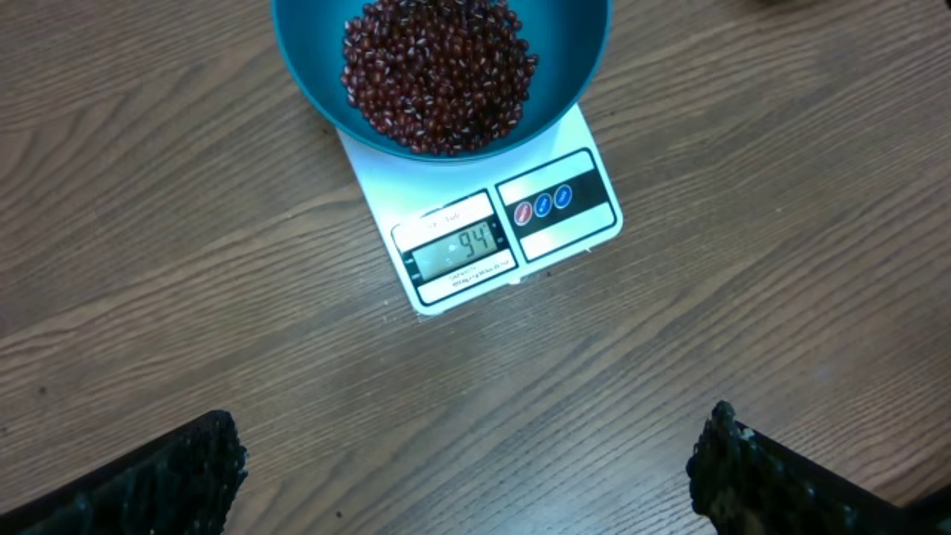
Laterally, the white scale seen at [505, 229] lies away from the gripper tips by 1.9 centimetres right.
Depth-wise, along the approach, the white scale seen at [505, 229] lies in front of the fingers by 22.5 centimetres.
